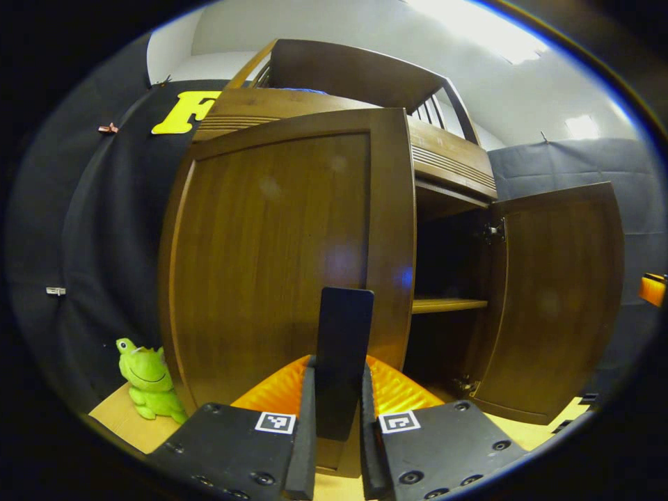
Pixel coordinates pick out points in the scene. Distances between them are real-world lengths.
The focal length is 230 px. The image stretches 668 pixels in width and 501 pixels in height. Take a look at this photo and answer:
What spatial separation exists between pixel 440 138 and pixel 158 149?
907mm

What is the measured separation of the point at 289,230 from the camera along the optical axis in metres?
0.176

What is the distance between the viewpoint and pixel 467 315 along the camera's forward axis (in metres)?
0.400

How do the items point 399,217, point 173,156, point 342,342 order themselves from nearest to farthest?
point 342,342 < point 399,217 < point 173,156

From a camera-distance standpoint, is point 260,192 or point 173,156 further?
point 173,156

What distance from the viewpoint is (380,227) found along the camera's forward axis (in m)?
0.159

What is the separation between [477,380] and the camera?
0.322m

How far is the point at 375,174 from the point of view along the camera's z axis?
0.164 m

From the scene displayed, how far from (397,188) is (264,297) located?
14.4cm

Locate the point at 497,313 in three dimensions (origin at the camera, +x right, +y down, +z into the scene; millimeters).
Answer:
(313, 135, 325)

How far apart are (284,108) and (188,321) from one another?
363 mm

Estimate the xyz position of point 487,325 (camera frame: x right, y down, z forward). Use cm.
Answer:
(30.5, 16.7, 34.3)

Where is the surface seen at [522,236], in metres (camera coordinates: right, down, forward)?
(0.348, -0.032, 0.302)

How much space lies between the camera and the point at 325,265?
166 millimetres

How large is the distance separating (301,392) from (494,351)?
424 mm

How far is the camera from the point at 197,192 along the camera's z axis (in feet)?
0.696

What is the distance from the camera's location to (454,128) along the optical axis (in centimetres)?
173.8

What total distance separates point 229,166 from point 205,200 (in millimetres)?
48

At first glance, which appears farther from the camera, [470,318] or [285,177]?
[470,318]

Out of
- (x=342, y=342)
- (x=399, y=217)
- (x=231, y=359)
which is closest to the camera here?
(x=342, y=342)

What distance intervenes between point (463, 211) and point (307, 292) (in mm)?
436

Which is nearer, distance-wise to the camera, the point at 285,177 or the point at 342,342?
the point at 342,342

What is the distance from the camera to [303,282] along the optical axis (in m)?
0.168
